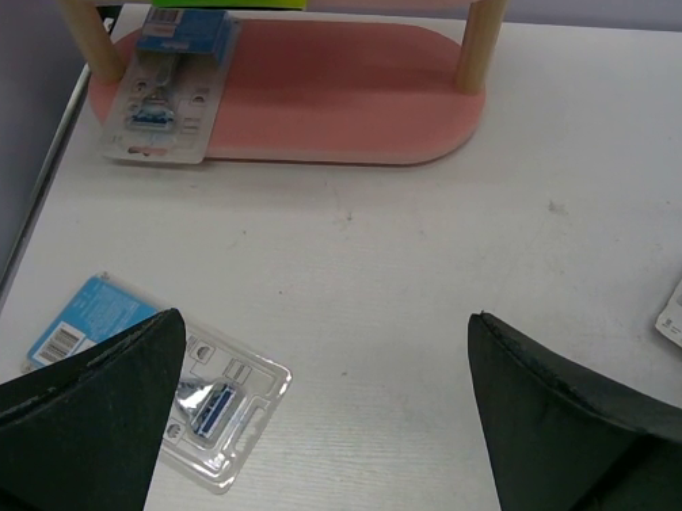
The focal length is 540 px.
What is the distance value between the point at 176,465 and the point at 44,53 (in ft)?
1.461

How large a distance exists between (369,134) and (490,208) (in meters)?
0.131

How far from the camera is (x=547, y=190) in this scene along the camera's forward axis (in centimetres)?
50.4

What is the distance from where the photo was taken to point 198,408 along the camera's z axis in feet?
1.316

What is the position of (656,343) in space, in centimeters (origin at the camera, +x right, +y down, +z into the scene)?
(26.0, 7.2, 43.2)

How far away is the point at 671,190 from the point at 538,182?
5.01 inches

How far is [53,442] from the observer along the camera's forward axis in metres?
0.084

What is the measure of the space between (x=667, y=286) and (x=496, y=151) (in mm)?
196

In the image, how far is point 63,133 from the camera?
0.579 meters

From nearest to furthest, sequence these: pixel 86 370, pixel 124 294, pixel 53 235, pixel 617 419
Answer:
1. pixel 617 419
2. pixel 86 370
3. pixel 124 294
4. pixel 53 235

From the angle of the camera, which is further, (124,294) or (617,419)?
(124,294)

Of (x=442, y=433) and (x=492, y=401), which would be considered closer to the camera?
(x=492, y=401)

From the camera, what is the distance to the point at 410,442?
396 mm

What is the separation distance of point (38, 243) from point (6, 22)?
0.691 ft

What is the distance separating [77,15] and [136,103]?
0.284ft

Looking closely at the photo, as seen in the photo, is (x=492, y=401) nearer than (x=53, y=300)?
Yes

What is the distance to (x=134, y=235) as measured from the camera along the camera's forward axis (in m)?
0.484

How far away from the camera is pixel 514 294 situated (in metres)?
0.453

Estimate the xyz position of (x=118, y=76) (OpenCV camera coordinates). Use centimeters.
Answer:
(-22.1, -17.8, 53.1)

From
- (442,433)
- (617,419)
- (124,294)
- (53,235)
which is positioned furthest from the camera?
(53,235)

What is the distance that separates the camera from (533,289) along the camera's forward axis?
45.6 cm

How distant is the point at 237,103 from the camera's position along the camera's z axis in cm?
51.8

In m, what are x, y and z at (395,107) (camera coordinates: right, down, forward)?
(0.052, -0.142, 0.515)
